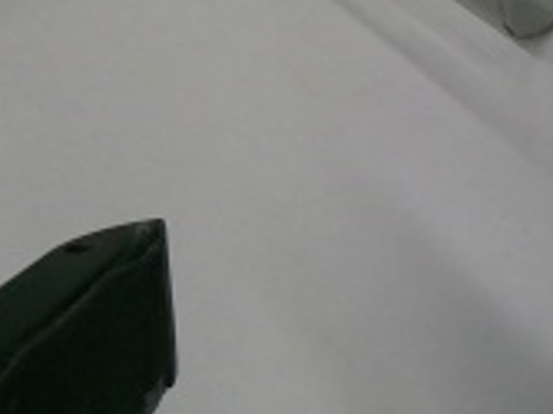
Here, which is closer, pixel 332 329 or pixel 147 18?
pixel 332 329

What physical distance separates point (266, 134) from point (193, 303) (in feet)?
0.171

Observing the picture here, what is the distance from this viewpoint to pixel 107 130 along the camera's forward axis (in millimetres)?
240

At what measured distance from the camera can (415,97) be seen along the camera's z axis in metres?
0.199

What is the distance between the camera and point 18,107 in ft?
0.856

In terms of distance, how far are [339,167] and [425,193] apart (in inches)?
1.05

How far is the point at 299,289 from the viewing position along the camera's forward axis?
18.7cm

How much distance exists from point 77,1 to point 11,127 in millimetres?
53

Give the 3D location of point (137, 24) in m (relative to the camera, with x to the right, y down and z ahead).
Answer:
(-0.045, -0.062, 0.258)

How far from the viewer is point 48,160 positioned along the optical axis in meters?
0.244

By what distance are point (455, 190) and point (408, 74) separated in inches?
1.63

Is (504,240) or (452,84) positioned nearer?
(504,240)

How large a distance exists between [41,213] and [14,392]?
17.6cm

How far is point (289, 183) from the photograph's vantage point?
0.203 m

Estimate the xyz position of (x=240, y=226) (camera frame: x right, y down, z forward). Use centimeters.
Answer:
(-0.9, 0.5, 20.3)

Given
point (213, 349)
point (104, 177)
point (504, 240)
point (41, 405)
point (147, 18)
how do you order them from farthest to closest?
1. point (147, 18)
2. point (104, 177)
3. point (213, 349)
4. point (504, 240)
5. point (41, 405)

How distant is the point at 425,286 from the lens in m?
0.173

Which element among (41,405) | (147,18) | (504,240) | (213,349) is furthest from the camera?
(147,18)

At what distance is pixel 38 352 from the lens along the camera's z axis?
6.6 centimetres

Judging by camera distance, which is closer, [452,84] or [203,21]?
[452,84]

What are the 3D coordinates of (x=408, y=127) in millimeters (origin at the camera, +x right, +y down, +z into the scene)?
(37, -22, 196)

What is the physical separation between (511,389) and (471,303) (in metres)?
0.022

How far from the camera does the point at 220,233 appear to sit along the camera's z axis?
0.205 meters
